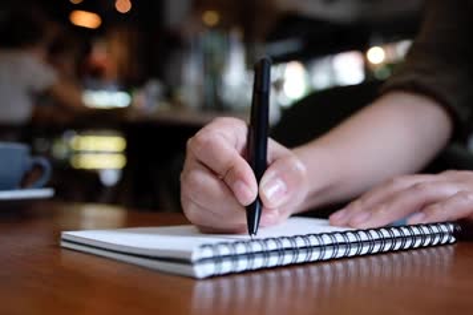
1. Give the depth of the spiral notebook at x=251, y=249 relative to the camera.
0.603 m
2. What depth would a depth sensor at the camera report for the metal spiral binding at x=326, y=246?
0.652 m
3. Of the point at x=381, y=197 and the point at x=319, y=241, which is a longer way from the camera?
The point at x=381, y=197
